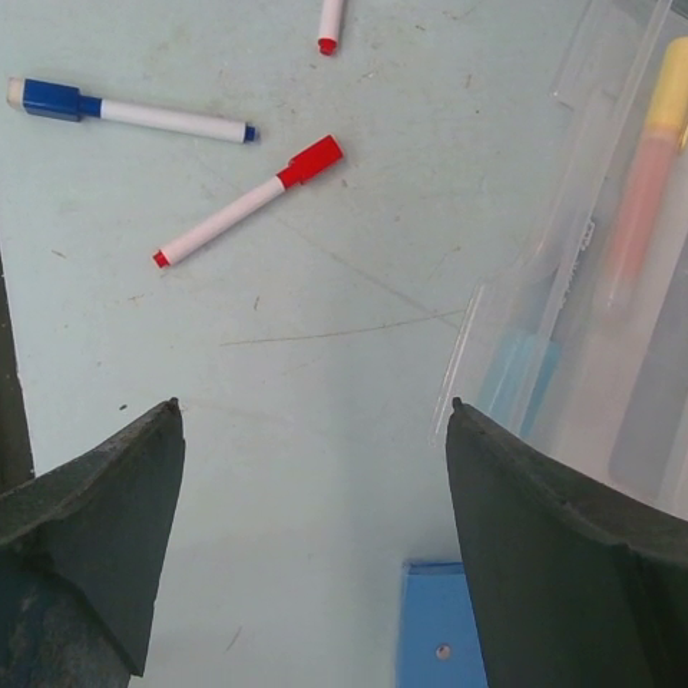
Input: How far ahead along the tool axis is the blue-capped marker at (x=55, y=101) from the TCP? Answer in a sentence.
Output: It's 179 millimetres.
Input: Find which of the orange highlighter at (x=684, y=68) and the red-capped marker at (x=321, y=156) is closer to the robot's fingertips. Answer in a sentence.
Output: It's the red-capped marker.
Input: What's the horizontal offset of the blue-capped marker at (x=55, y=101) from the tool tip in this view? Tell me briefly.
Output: Around 118 millimetres left.
